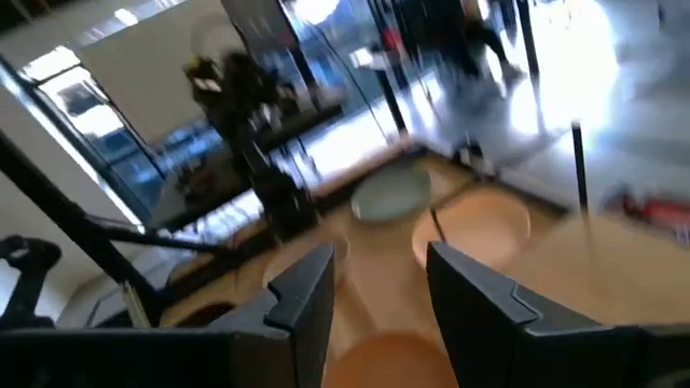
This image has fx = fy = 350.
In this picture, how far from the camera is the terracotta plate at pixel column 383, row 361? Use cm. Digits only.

45.8

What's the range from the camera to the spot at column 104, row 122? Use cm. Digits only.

309.2

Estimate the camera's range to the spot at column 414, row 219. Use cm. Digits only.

68.1

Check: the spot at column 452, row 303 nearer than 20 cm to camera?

Yes.

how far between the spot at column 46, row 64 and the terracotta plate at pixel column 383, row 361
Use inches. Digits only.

147.3

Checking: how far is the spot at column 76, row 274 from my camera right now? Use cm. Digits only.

313.3

